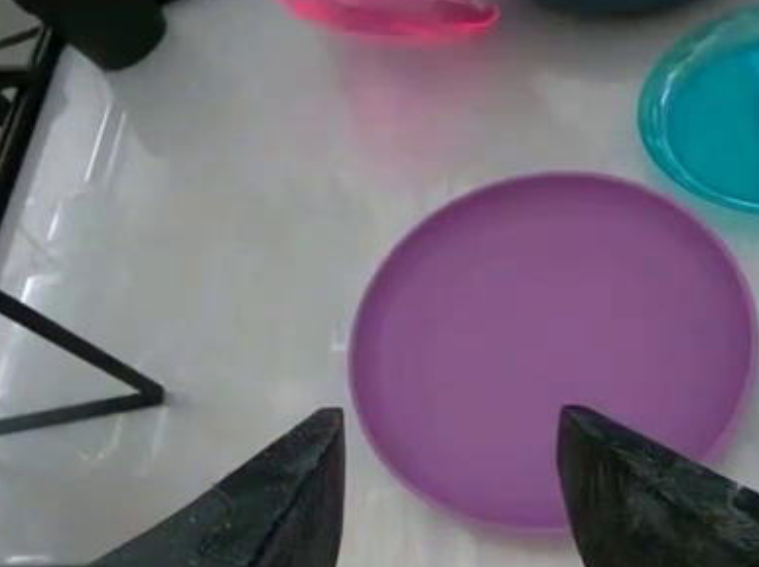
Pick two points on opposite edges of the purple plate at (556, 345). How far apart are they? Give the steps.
Real size ~ 19.3 cm
Opposite edges: (369, 438), (726, 252)
Size in the image = sqrt((726 - 369)**2 + (438 - 252)**2) = 403 px
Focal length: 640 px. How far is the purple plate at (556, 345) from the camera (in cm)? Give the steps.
Distance from the camera = focal length * real size / size in the image = 640 * 19.3 / 403 = 30.7 cm
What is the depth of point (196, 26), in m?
0.590
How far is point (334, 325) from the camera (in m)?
0.386
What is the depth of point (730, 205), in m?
0.335
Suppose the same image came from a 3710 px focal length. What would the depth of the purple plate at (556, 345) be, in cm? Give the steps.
Distance from the camera = focal length * real size / size in the image = 3710 * 19.3 / 403 = 177.7 cm
